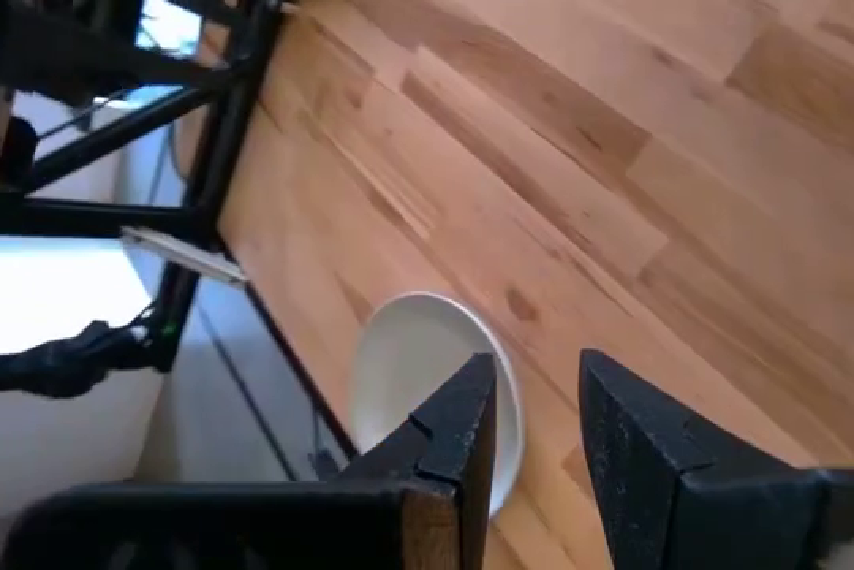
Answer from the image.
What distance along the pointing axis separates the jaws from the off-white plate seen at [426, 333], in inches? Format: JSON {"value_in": 12.4}
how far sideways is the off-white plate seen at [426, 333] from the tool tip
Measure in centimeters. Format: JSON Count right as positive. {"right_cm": -6.5}
